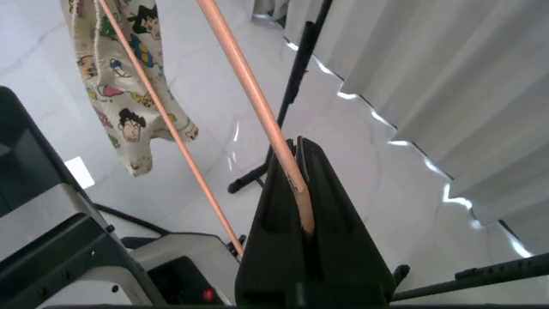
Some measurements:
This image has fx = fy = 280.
Which is the far one, the surface at [367, 117] or the surface at [57, 215]? Tell me briefly.
Answer:
It would be the surface at [367, 117].
How far off is the surface at [29, 230] from whoever took this picture in m? Tell me briefly.
Answer:
I'd say 0.31 m.
Looking at this photo, what's the depth of the surface at [545, 235] in m? Tell me briefly.
Answer:
That's 1.22 m.
